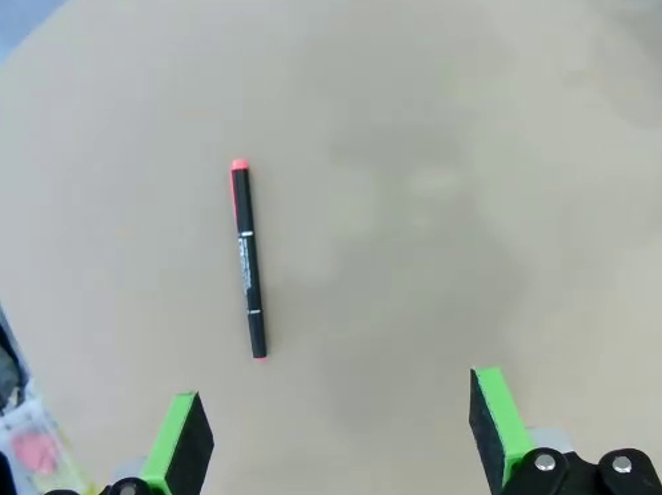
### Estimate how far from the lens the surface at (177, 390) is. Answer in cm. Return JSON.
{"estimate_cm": 34.5}

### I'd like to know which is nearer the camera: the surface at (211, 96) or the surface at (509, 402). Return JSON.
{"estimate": "surface at (509, 402)"}

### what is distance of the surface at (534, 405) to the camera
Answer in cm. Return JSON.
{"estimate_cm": 30.1}

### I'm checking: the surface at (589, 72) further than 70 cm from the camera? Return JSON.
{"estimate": false}

